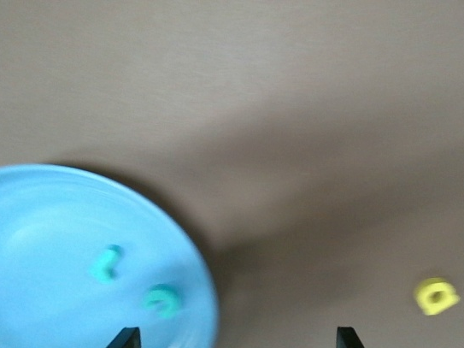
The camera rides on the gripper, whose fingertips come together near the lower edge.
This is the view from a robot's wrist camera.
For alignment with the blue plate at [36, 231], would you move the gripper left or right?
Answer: Left.
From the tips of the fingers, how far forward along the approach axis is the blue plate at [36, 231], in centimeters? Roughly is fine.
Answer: 6 centimeters from the fingertips.
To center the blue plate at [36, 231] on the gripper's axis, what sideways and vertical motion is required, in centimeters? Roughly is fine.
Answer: Move 14 centimeters left and 4 centimeters up.
